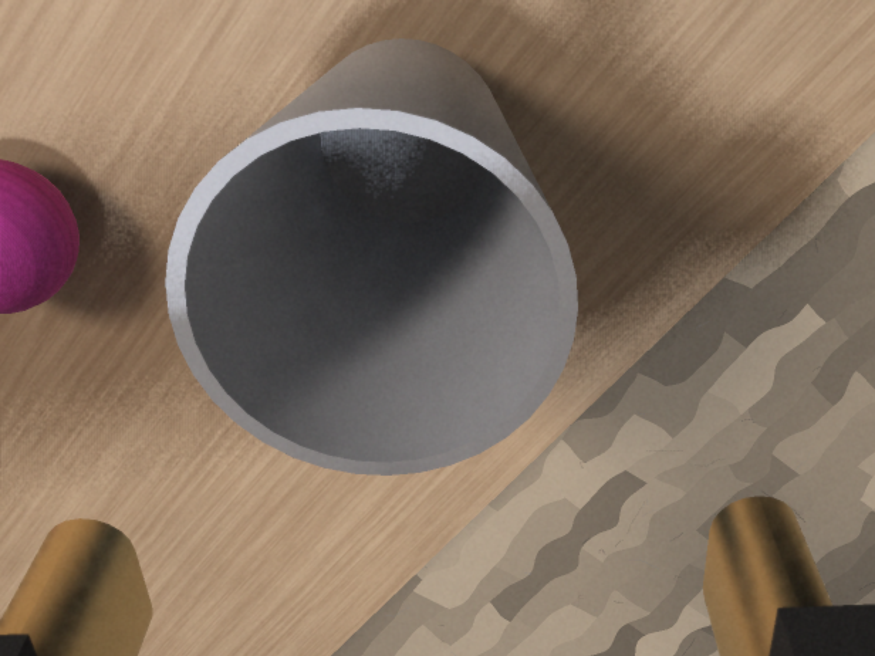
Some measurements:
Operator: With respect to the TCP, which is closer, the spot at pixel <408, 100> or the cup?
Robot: It's the spot at pixel <408, 100>.
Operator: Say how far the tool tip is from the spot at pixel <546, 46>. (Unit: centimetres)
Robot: Estimated at 14.6cm.
